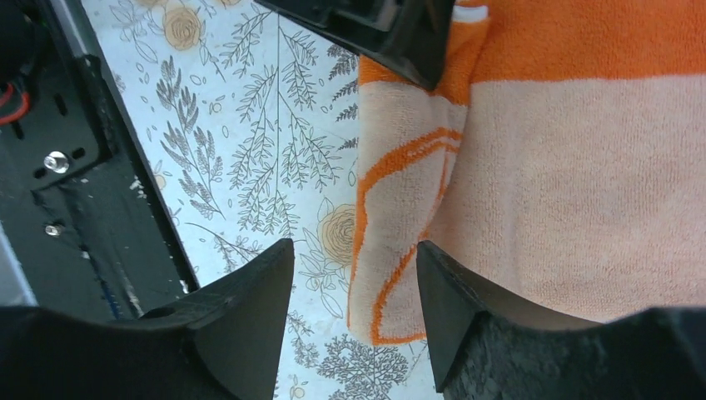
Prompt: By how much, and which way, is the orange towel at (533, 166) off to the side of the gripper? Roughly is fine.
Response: right: 10 cm

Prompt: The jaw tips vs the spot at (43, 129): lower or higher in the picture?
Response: lower

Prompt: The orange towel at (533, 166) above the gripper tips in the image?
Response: yes

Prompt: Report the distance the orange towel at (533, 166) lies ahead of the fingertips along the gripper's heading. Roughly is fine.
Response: 6 cm

